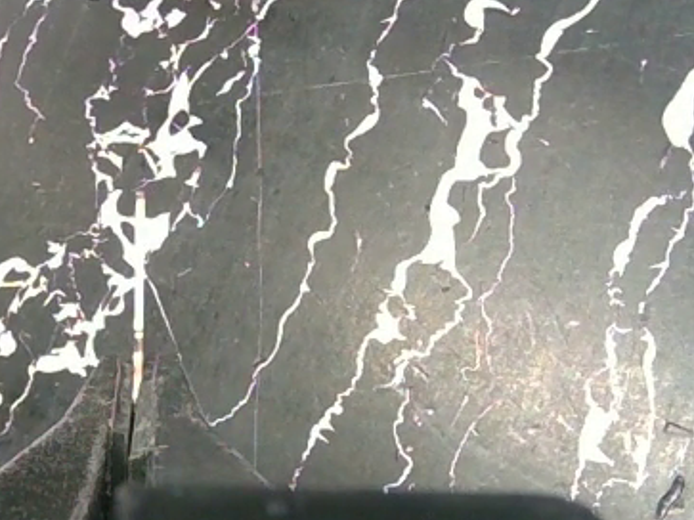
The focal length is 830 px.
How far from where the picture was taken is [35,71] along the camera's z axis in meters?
0.302

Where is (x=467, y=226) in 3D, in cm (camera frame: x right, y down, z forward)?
(3.6, -1.0, 27.0)

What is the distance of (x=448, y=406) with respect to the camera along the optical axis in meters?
0.258

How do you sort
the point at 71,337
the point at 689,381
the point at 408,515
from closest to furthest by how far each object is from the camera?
the point at 408,515
the point at 689,381
the point at 71,337

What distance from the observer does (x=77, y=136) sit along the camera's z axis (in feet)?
0.962

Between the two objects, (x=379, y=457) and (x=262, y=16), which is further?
(x=262, y=16)

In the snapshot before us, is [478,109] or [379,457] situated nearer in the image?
[379,457]

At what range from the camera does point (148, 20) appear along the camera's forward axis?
30.0 cm

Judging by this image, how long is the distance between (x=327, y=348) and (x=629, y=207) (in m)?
0.099

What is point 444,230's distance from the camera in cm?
27.0

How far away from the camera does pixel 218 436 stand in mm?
263

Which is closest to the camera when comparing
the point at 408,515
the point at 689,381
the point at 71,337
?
the point at 408,515

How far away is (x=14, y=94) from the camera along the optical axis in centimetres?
30.1

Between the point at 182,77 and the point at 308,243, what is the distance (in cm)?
7.8

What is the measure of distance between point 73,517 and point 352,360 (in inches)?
7.62

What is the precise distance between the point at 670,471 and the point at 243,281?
13.5 centimetres

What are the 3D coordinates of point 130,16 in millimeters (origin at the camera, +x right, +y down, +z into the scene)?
(-81, -91, 302)

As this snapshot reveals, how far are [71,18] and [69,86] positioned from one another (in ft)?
0.095

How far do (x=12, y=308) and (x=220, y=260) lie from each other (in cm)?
7.9

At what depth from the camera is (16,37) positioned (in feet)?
1.006

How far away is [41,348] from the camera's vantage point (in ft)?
0.906

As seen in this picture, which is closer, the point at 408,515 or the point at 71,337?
the point at 408,515

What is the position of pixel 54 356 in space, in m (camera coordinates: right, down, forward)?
(-0.101, 0.034, 0.275)
